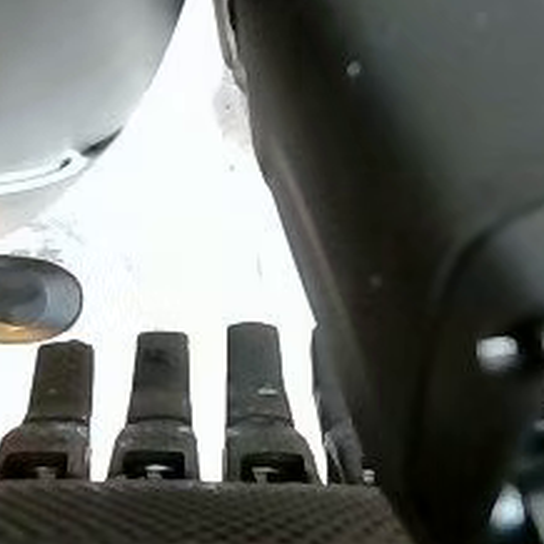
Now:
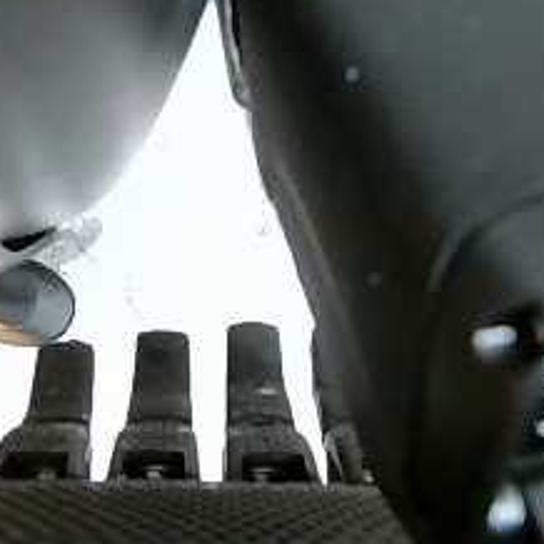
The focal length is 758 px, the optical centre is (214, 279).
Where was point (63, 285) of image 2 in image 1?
[66, 273]
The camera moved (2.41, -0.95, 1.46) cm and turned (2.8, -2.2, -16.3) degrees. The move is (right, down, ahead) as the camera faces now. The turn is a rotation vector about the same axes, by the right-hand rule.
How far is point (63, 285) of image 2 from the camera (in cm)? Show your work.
In image 1: (66, 273)
Lens distortion: small
Without the rotation = (66, 273) rotated by (-2.8, 2.2, 16.3) degrees = (98, 273)
Shift in x = 98 - 63 = 35 px
Pixels from centre = 98 - 214 = -116 px
Depth = (focal length * move right - pixels from centre * move ahead) / shift = (758 * 2.41 - (-116) * 1.46) / 35 = (1826.78 - (-169.36)) / 35 = 1996.14 / 35 = 57.0 cm
